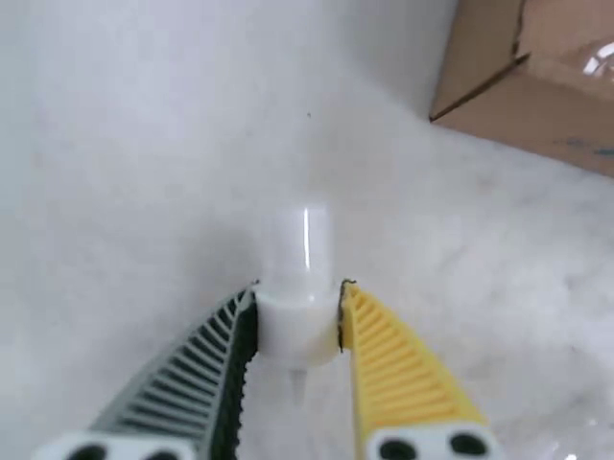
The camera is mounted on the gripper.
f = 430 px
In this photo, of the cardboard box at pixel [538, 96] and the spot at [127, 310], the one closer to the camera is the cardboard box at pixel [538, 96].
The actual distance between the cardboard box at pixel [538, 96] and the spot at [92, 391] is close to 159 mm.
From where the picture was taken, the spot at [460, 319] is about 158 mm away.
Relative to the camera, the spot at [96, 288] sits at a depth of 146 mm.
